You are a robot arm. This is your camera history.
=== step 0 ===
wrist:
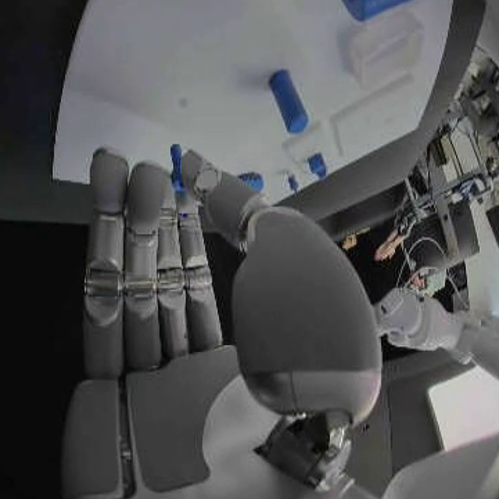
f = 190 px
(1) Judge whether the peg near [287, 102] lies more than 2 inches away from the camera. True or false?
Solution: true
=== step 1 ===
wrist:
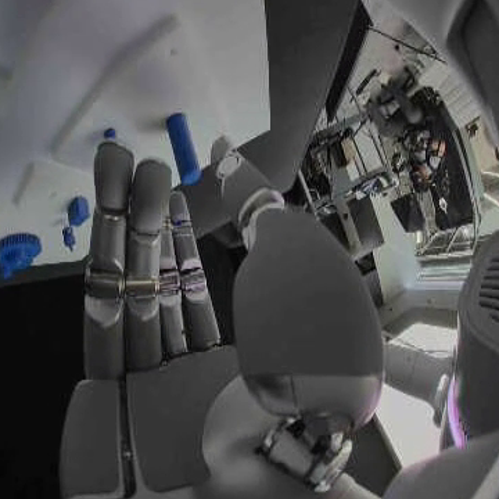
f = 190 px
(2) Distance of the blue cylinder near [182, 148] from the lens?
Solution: 4.5 inches
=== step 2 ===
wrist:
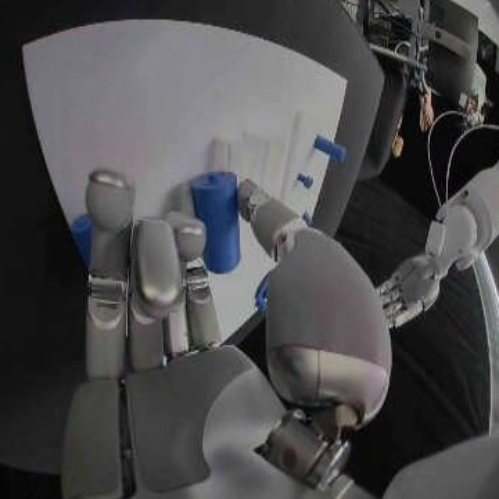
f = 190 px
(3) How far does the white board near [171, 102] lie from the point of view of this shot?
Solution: 3.7 inches
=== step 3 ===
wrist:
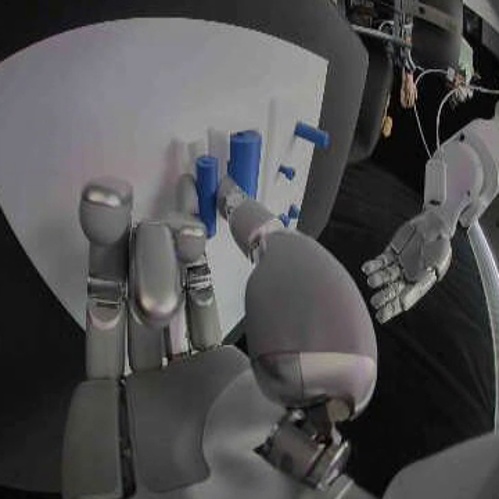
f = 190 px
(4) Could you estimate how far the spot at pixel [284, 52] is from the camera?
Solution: 6.0 inches
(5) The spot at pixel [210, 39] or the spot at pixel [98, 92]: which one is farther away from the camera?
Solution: the spot at pixel [210, 39]
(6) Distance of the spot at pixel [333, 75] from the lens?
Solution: 10.6 inches
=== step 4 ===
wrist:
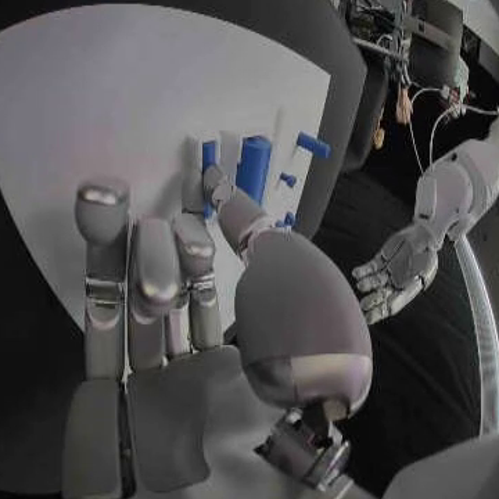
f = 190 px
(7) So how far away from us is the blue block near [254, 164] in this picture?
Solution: 5.4 inches
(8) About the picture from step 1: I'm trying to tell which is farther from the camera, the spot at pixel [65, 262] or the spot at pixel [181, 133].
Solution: the spot at pixel [65, 262]
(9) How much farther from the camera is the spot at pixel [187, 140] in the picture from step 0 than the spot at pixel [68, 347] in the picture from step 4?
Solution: 2.6 inches
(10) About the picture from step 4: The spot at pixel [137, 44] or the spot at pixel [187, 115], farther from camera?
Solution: the spot at pixel [187, 115]
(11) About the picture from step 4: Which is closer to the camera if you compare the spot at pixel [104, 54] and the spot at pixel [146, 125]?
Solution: the spot at pixel [104, 54]
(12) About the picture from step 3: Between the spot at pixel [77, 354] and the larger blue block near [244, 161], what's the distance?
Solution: 7.8 inches
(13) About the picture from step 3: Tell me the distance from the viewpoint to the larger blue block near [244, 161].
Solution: 5.3 inches
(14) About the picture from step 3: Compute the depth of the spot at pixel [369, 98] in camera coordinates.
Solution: 38.9 inches
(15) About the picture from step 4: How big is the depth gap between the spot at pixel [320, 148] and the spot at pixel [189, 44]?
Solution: 5.3 inches
